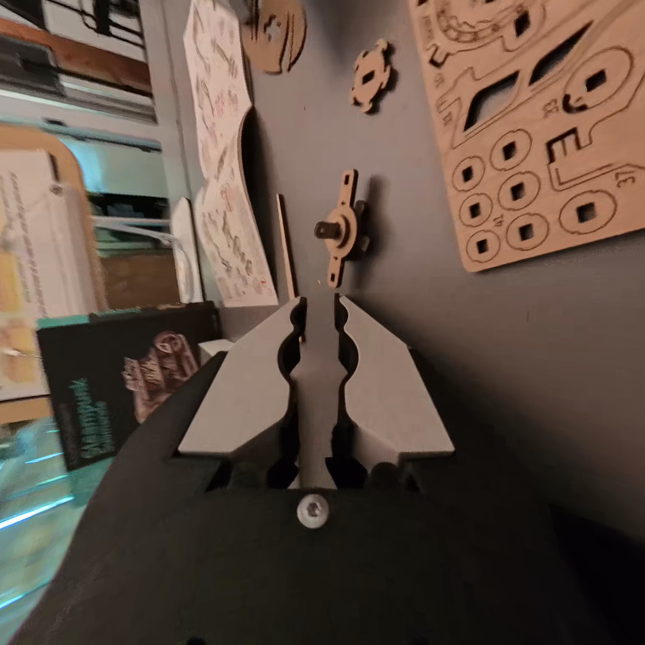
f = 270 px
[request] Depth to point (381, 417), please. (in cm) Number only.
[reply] 7.2
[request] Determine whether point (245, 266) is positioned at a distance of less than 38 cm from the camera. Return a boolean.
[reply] True
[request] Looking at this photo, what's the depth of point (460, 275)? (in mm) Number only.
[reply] 99
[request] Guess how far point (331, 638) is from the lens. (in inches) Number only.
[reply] 1.5
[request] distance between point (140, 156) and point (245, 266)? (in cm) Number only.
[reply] 450.4
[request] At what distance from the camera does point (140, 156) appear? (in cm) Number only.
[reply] 350.5
